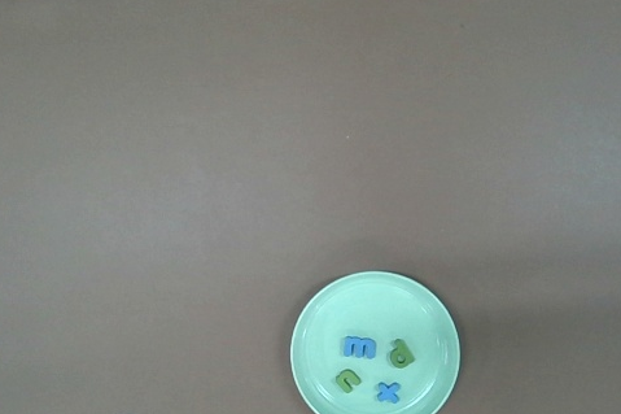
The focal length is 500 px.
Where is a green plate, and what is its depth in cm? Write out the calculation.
Pixel: (375, 348)
Opposite edges: (316, 295), (434, 413)
Size in the image = √((434 − 316)² + (413 − 295)²) = 167 px
True size ≈ 19.9 cm
Depth = focal length × true size ÷ size in the image = 500 × 19.9 ÷ 167 = 59.6 cm
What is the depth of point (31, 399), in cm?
64.9
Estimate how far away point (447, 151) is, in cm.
60.5
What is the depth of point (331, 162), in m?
0.613
